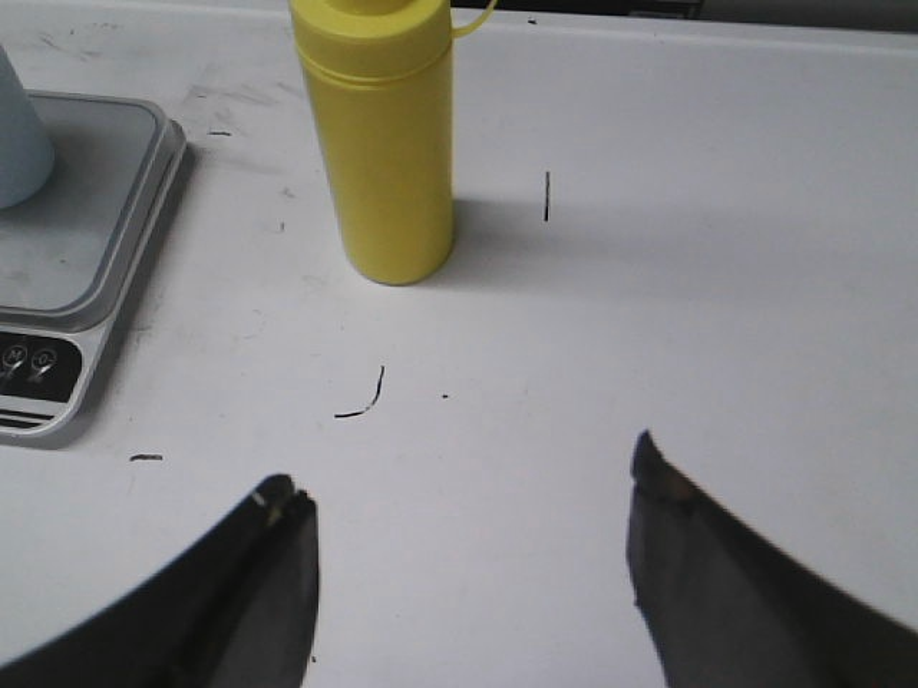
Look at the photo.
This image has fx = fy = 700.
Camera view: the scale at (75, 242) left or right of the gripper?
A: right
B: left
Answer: B
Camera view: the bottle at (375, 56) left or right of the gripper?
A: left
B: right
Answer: A
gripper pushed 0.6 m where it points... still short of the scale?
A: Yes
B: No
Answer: B
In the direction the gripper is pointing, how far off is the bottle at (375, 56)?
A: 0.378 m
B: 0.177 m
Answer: B
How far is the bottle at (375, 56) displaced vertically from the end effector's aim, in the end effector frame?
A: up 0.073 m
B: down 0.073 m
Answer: A
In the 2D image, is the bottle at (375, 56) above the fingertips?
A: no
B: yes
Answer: B
